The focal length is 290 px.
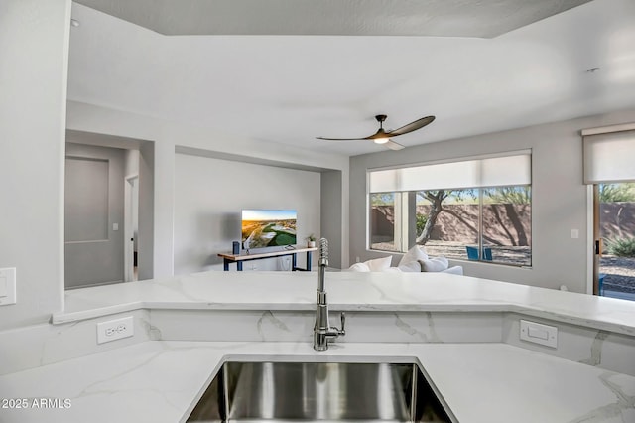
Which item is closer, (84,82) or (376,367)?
(376,367)

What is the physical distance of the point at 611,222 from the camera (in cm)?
355

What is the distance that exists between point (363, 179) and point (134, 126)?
13.4ft

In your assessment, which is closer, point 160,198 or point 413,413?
point 413,413

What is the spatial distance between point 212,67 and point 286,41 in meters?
0.75

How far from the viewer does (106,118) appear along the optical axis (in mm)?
3354

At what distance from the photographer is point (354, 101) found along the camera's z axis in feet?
10.3

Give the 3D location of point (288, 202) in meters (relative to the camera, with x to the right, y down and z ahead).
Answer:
(-0.61, -0.20, 6.09)

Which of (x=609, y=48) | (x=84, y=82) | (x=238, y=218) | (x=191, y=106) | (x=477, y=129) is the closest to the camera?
(x=609, y=48)

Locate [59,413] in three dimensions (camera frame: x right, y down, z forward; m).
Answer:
(-0.63, 0.49, 0.72)

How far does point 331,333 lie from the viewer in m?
1.05

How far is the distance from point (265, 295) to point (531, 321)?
1.02 meters

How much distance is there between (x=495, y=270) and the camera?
14.3ft

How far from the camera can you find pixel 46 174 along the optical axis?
0.94m

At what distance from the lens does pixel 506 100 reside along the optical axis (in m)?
3.12

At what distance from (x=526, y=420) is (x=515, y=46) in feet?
7.70

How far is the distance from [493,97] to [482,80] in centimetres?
52

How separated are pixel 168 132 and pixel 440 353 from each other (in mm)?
4013

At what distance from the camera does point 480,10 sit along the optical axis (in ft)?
4.08

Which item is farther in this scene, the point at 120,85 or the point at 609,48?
the point at 120,85

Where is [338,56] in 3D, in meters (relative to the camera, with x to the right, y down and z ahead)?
(0.16, -1.18, 2.23)

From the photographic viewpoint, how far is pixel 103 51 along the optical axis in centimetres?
219

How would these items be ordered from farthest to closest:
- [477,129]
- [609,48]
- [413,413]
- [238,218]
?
[238,218]
[477,129]
[609,48]
[413,413]
